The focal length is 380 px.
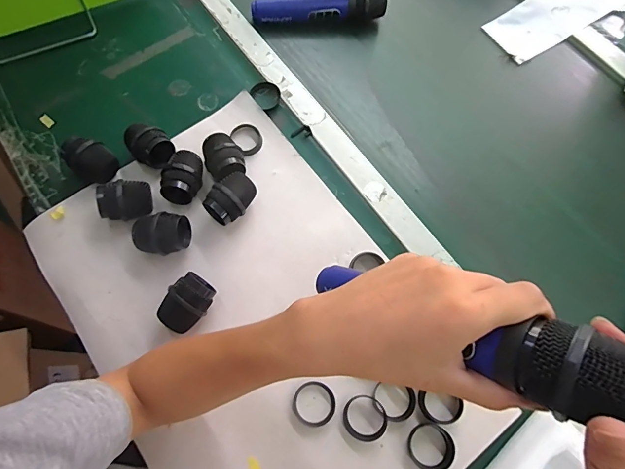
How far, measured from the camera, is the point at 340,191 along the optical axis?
0.50 metres

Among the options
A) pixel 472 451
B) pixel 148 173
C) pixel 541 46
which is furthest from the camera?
pixel 541 46

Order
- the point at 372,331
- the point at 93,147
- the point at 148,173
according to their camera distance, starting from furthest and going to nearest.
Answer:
the point at 148,173 > the point at 93,147 > the point at 372,331

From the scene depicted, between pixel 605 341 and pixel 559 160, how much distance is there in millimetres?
479

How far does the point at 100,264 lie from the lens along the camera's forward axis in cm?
44.3

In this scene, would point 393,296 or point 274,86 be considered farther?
point 274,86

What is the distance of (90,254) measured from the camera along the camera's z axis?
0.45 m

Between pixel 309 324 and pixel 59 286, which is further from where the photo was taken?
pixel 59 286

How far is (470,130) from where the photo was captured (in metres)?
0.58

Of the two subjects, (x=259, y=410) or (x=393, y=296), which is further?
(x=259, y=410)

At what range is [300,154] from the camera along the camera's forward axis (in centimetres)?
50.8

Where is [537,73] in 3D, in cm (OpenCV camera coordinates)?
(33.8, -24.3, 60.7)

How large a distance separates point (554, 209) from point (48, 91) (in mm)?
731

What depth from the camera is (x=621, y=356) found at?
183 millimetres

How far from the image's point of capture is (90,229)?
1.501 feet

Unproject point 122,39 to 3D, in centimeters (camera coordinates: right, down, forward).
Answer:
(-28.6, -29.3, 55.7)

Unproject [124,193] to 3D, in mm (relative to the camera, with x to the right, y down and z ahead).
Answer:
(-219, -48, 430)

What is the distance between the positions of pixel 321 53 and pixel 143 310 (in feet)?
1.48

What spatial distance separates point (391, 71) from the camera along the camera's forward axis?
593mm

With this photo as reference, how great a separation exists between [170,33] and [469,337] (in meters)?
0.59

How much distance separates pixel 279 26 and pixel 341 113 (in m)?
0.18

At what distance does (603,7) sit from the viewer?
0.65 m

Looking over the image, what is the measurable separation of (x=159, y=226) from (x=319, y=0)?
0.41m
